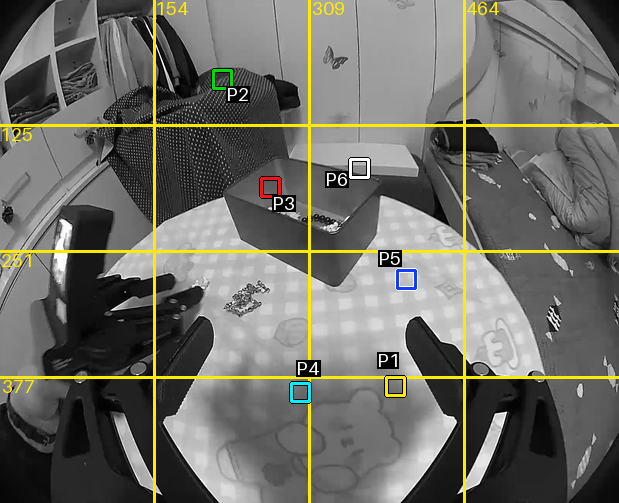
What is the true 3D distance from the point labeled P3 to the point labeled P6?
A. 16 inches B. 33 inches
B. 33 inches
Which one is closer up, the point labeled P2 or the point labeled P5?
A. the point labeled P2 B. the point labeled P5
B. the point labeled P5
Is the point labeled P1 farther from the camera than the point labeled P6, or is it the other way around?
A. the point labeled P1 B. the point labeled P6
B. the point labeled P6
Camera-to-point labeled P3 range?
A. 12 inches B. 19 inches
A. 12 inches
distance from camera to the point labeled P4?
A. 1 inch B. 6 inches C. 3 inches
B. 6 inches
